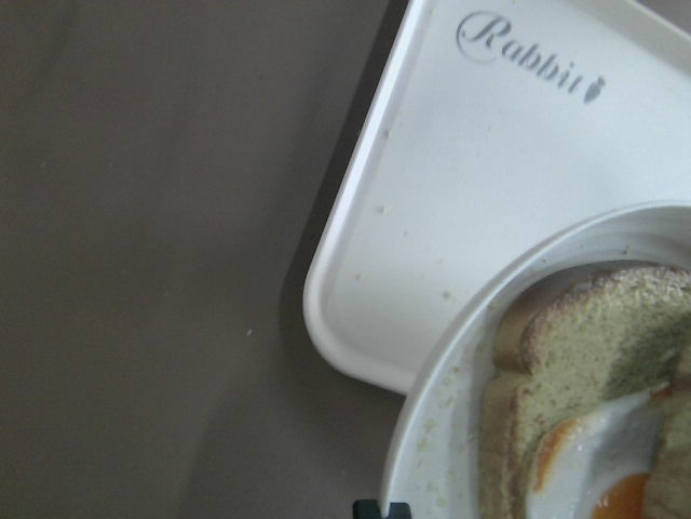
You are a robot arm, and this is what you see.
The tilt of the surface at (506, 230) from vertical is 90°.
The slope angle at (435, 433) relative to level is 13°.
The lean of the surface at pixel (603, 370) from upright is 82°.
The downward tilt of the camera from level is 75°.
